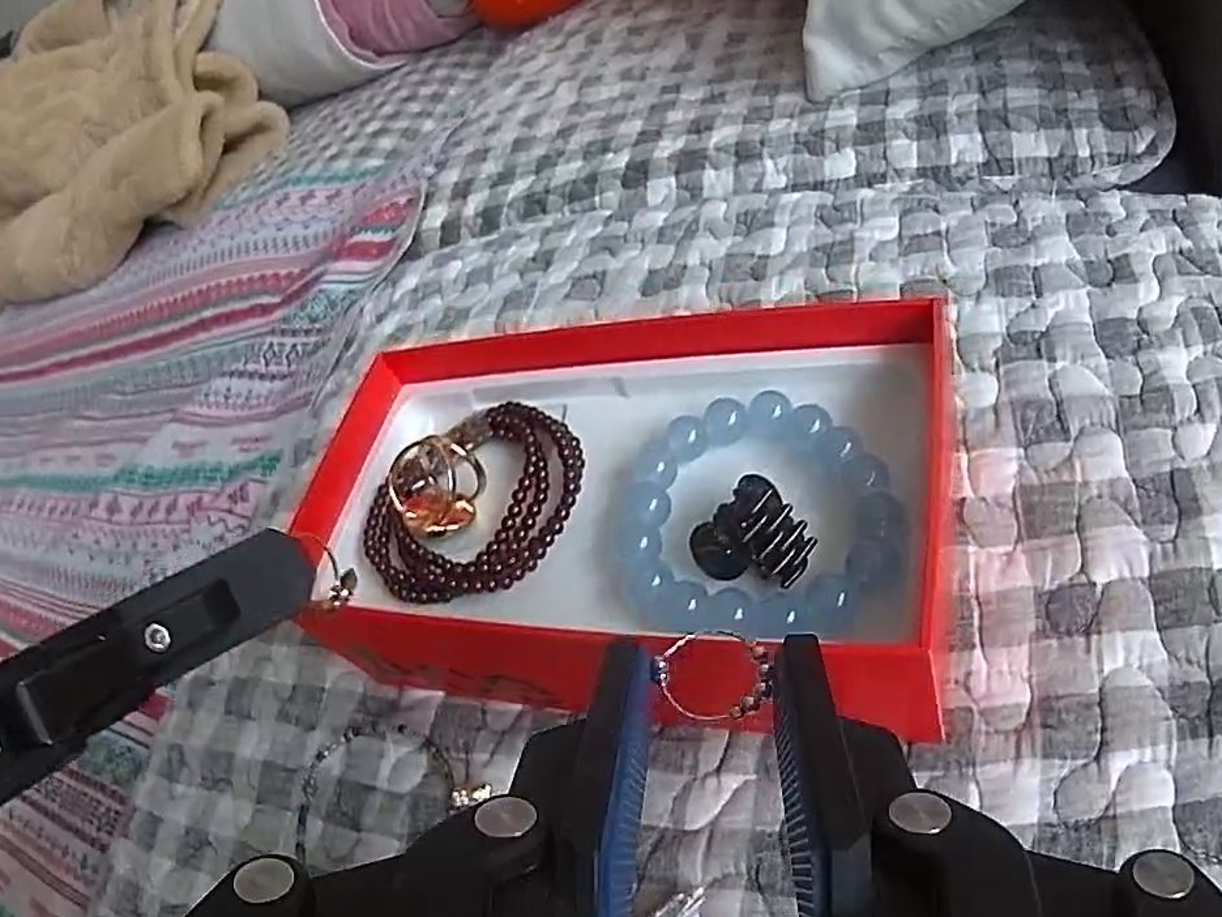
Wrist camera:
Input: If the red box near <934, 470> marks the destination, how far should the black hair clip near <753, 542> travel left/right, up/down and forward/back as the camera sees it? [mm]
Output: 37 mm to the right, then 15 mm up, then 10 mm back.
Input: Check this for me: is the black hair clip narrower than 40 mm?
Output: Yep.
